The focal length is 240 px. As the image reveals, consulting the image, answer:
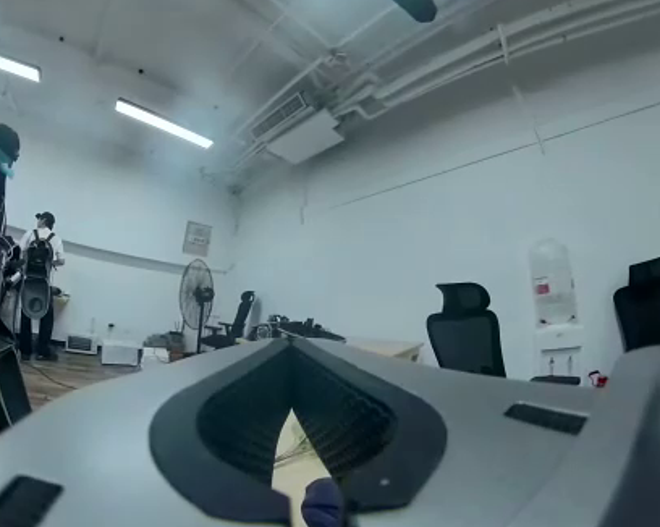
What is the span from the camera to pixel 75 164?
2.33 meters

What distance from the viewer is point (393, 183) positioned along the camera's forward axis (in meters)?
2.42

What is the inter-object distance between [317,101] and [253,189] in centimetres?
244.4

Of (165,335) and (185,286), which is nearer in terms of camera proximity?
(185,286)

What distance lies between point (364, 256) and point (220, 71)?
2.72m

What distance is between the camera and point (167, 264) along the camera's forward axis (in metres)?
3.67

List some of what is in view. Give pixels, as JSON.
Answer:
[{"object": "cloth", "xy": [324, 511]}]

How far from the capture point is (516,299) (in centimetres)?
164.9

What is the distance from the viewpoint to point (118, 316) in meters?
3.03

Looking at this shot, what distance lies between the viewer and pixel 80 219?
250.6 cm

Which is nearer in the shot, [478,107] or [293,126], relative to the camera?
[478,107]

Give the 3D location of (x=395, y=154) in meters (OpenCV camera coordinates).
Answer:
(0.730, -1.144, 2.420)

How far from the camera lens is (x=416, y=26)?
156.1 centimetres

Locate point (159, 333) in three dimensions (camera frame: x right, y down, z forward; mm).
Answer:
(-2802, 1300, 3526)

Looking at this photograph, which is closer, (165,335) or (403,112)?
(403,112)

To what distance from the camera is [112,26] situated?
114.1 centimetres

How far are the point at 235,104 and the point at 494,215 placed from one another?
324.2 centimetres

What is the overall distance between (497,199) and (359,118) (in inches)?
72.38
